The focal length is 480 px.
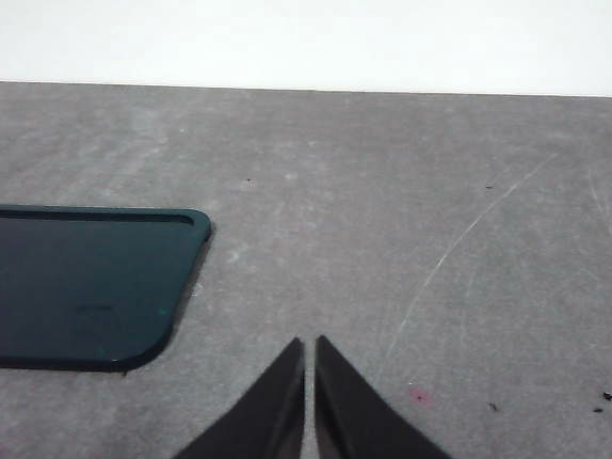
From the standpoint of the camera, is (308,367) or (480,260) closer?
(308,367)

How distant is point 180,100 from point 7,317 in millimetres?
420

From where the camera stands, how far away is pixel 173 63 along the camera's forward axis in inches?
26.87

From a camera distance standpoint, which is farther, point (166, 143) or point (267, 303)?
point (166, 143)

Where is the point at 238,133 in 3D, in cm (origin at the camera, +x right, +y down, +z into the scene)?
(-7.7, -10.9, 55.1)

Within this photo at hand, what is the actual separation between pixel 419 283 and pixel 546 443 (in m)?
0.125

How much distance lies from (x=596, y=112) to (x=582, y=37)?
3.96 inches

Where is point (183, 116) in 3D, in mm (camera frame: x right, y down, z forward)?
(-150, -138, 593)

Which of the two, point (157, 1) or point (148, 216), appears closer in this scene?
point (148, 216)

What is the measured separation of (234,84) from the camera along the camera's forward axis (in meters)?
0.692

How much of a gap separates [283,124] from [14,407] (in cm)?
41.8

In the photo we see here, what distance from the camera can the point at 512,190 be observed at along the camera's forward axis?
439 mm

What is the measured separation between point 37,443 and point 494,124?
0.549 meters

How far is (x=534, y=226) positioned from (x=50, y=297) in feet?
1.173

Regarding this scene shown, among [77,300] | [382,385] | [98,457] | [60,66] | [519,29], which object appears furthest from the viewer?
[60,66]

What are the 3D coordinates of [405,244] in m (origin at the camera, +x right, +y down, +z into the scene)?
(0.076, 0.012, 0.365)

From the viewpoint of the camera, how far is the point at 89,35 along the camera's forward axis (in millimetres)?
671

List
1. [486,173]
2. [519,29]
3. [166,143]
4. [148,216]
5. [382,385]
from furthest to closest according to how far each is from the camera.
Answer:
[519,29] > [166,143] > [486,173] > [148,216] > [382,385]

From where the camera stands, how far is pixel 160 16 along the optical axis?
65.2 centimetres

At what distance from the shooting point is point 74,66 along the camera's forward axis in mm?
694

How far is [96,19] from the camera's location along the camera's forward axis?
2.163ft

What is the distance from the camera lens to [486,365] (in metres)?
0.265

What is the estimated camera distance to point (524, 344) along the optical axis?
0.279 metres
